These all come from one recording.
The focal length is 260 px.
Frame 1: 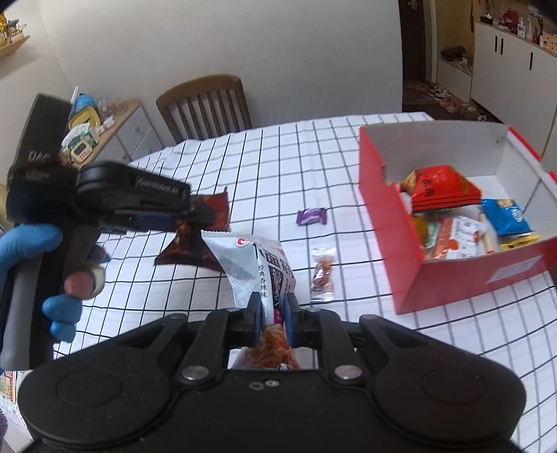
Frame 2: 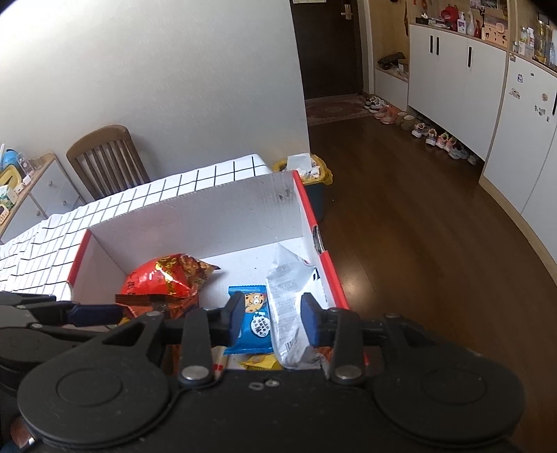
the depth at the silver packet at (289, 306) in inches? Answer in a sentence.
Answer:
The scene depth at the silver packet at (289, 306) is 8.5 inches.
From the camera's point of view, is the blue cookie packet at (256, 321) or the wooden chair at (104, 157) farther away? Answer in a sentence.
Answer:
In terms of distance to the camera, between the wooden chair at (104, 157) and the blue cookie packet at (256, 321) the larger belongs to the wooden chair.
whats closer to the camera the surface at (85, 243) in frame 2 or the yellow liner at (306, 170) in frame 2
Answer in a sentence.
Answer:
Comparing the surface at (85, 243) in frame 2 and the yellow liner at (306, 170) in frame 2, the smaller distance from the camera belongs to the surface at (85, 243) in frame 2.
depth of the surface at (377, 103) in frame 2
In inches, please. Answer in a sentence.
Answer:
The z-distance from the camera to the surface at (377, 103) in frame 2 is 82.2 inches.
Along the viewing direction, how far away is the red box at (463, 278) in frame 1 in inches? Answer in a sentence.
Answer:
The distance from the camera to the red box at (463, 278) in frame 1 comes out to 7.1 inches.
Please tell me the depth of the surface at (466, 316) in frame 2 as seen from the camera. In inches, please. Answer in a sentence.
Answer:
The distance from the camera to the surface at (466, 316) in frame 2 is 32.5 inches.
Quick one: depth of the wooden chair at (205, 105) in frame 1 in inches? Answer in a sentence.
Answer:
The camera sees the wooden chair at (205, 105) in frame 1 at a depth of 40.7 inches.
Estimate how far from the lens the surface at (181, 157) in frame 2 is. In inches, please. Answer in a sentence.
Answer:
The distance between the lens and the surface at (181, 157) in frame 2 is 44.0 inches.
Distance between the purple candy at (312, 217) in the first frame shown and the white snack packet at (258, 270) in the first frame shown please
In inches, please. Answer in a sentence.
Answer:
The 3D distance between the purple candy at (312, 217) in the first frame shown and the white snack packet at (258, 270) in the first frame shown comes to 8.6 inches.
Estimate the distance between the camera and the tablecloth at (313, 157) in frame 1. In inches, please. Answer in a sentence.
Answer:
From where the picture was taken, the tablecloth at (313, 157) in frame 1 is about 16.9 inches away.
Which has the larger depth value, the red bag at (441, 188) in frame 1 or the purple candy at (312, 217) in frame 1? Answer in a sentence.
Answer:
For the red bag at (441, 188) in frame 1 versus the purple candy at (312, 217) in frame 1, the deeper object is the purple candy.
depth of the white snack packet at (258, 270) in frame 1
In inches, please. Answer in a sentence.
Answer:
The white snack packet at (258, 270) in frame 1 lies at roughly 5.1 inches from the camera.
